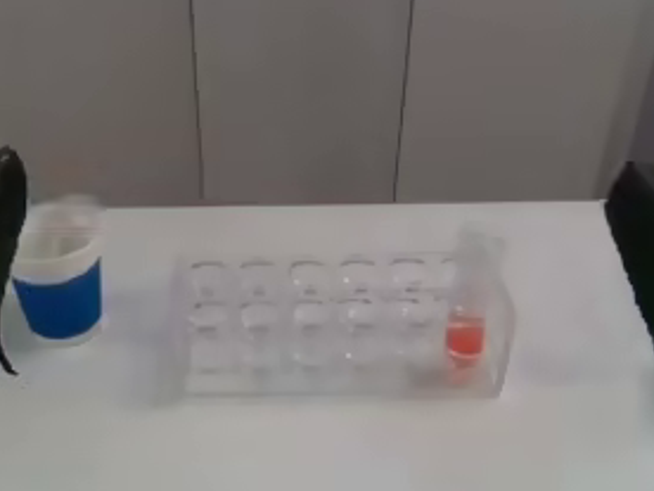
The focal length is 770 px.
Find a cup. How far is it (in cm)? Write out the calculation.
Position in the image: (55, 269)
Opposite edges: (56, 202), (56, 340)
Size in the image = 340 - 202 = 138 px
Physical size: about 10.6 cm
Distance from the camera = focal length * physical size / size in the image = 770 * 10.6 / 138 = 59.1 cm
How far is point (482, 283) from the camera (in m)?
0.534
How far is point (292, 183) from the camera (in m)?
1.587
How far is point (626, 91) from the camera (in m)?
1.183
